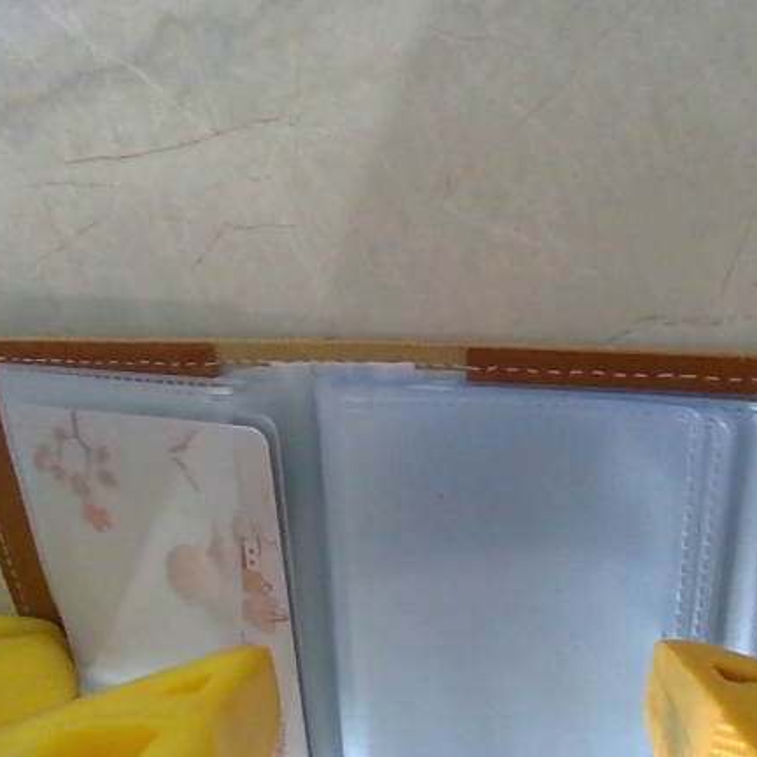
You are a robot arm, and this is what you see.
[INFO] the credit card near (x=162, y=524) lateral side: Left
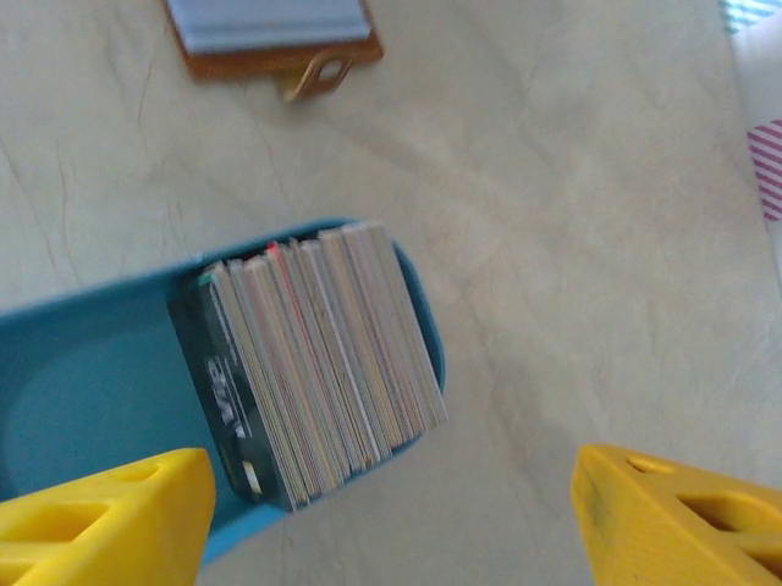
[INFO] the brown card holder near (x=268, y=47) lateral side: Left
